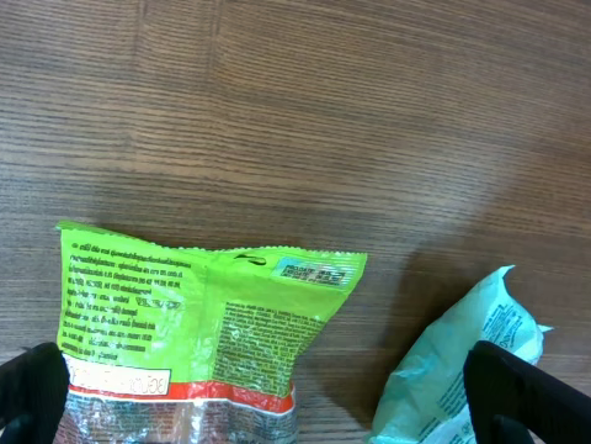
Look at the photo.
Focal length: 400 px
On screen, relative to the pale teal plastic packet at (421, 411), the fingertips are higher.
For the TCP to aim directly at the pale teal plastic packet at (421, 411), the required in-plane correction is 8.3 cm to the right and 11.2 cm down.
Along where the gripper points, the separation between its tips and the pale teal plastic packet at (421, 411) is 7.6 cm.
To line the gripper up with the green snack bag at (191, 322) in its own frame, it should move 3.4 cm to the left and 4.7 cm down.
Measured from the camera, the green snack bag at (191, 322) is 18.0 cm away.
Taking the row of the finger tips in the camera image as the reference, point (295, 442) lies below it.
